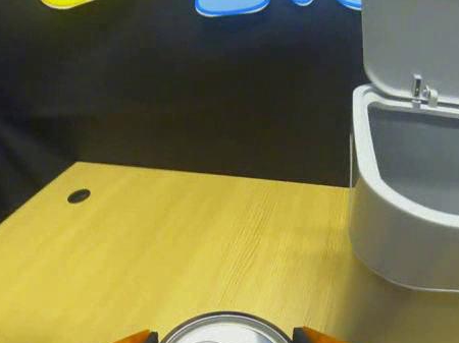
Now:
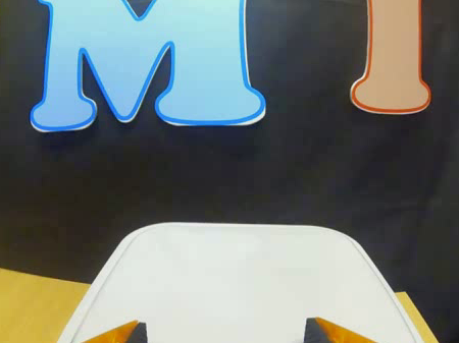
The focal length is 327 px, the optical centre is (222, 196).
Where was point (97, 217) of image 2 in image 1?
[267, 106]
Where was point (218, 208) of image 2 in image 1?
hidden
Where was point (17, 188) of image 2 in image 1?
[172, 81]
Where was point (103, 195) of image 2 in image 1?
[276, 83]
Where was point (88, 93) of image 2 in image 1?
out of view
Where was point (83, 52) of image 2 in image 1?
out of view
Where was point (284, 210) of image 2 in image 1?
hidden
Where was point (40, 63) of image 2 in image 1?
out of view
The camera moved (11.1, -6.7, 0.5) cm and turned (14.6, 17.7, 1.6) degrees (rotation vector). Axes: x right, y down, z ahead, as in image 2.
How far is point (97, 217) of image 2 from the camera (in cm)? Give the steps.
Match in image 1: (267, 106)
Lens distortion: too large to triangulate
Estimated depth ≈ 48.9 cm
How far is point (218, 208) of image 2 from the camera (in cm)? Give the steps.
Match in image 1: hidden, so can't triangulate
Estimated depth ≈ 47.2 cm
